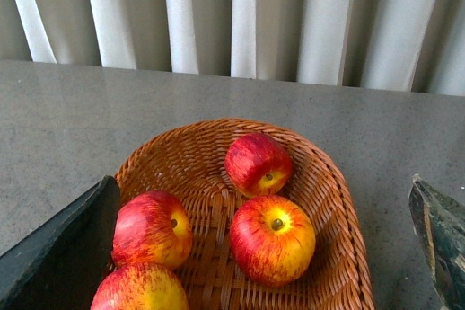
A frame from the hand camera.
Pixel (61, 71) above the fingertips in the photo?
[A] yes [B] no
[A]
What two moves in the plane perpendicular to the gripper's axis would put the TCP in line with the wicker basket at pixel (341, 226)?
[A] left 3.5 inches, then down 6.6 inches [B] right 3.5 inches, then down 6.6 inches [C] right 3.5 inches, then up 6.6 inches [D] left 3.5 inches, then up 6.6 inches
[B]
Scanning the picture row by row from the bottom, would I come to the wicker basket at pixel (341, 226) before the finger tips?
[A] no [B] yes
[B]
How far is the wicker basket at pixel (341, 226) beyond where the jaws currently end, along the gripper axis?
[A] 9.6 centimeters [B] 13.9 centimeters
[B]
